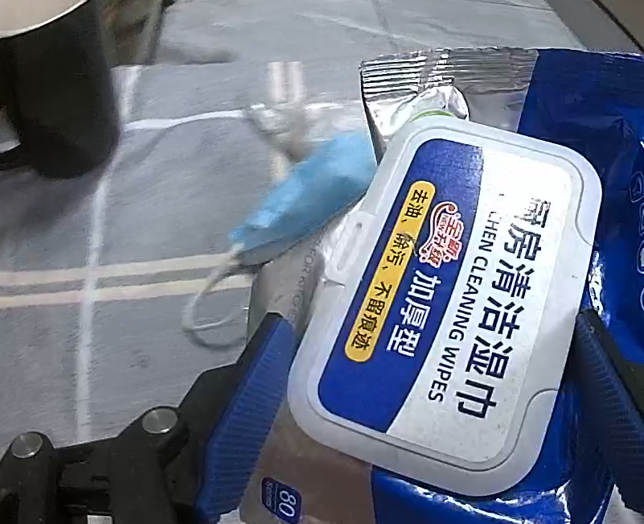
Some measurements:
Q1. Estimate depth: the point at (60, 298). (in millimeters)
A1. 248 mm

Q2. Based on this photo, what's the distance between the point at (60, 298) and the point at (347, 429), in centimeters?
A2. 20.7 cm

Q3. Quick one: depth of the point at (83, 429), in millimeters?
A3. 212 mm

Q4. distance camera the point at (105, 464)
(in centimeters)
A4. 7.9 cm

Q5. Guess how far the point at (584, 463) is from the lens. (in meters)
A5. 0.094 m

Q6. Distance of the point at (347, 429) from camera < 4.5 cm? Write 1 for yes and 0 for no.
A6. 0

